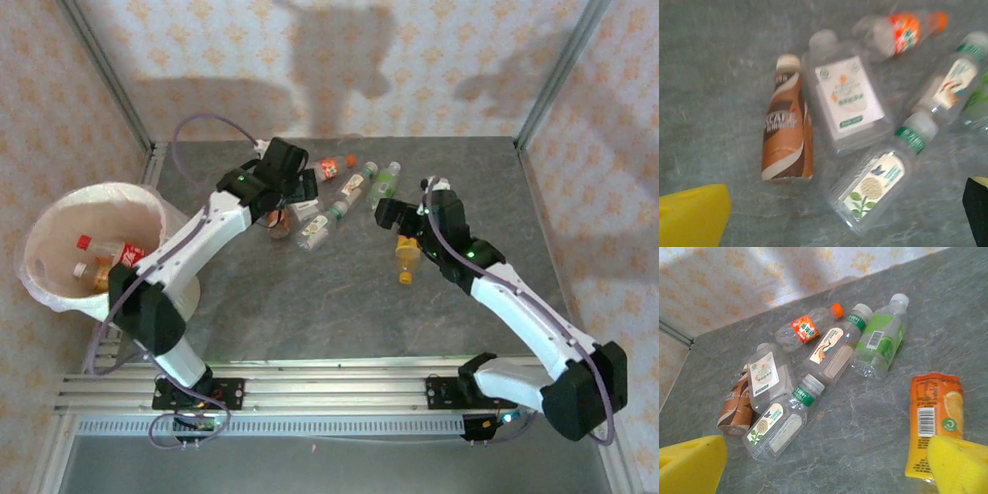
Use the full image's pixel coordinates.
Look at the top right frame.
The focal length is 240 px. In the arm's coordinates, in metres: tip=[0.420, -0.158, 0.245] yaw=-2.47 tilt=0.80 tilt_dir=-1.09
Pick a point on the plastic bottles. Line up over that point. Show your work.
Plastic bottles: pixel (852, 101)
Where the gripper would land: (814, 185)
Error right in the image ~ 0.040 m
Error up in the image ~ 0.097 m
Image right, in the arm's axes = (cos(yaw), sin(yaw)) = (cos(-2.47), sin(-2.47)) = (-0.783, -0.622)
Image up, in the arm's axes = (-sin(yaw), cos(yaw)) = (0.622, -0.783)
Move = error right * image right + error up * image up = 0.040 * (-0.783, -0.622) + 0.097 * (0.622, -0.783) = (0.029, -0.101) m
Goal = tip + move = (0.420, -0.158) + (0.029, -0.101) = (0.449, -0.259) m
Distance to move = sqrt(0.029**2 + (-0.101)**2) = 0.105 m
Lined up before the move (within 0.02 m)? 0.105 >= 0.02, so no
